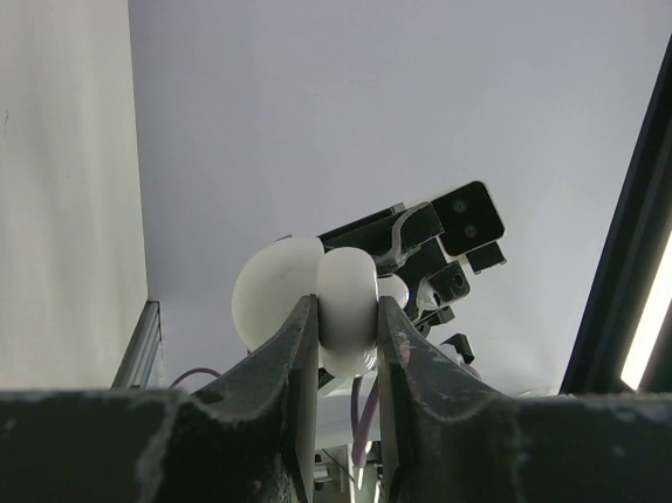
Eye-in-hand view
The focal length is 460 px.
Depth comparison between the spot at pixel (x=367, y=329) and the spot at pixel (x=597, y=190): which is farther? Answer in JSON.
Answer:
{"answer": "spot at pixel (x=597, y=190)"}
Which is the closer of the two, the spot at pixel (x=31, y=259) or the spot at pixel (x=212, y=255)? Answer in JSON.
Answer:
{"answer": "spot at pixel (x=31, y=259)"}
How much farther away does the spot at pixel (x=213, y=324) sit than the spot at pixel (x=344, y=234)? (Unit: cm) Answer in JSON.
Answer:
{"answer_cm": 61.2}
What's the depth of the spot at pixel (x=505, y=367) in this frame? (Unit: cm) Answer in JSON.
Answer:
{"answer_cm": 105.8}
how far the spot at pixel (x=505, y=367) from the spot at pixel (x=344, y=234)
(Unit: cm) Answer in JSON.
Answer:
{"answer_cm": 93.9}
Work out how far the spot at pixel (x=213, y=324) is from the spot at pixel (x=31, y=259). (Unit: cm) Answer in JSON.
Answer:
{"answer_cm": 55.8}
